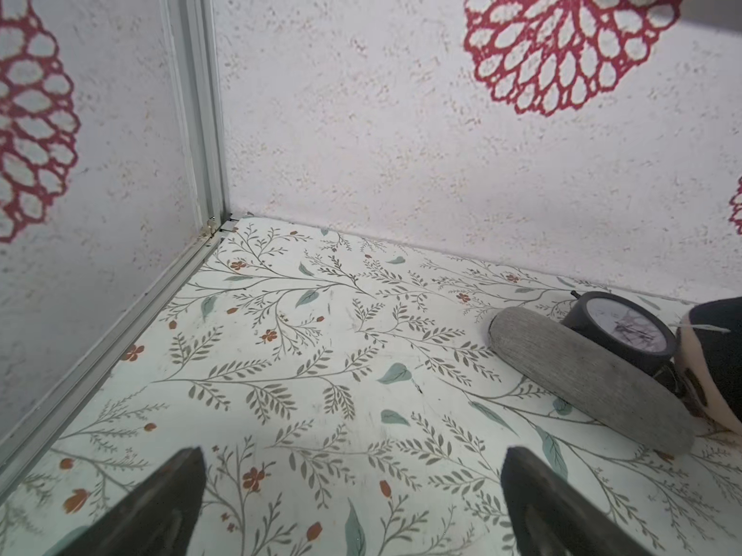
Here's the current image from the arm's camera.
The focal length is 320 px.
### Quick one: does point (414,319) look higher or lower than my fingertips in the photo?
Higher

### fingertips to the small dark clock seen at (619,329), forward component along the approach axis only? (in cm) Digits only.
19.9

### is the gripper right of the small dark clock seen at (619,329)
No

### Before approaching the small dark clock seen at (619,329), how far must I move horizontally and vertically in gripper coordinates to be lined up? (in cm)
right 25.4, down 9.2

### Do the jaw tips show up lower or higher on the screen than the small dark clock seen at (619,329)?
Lower

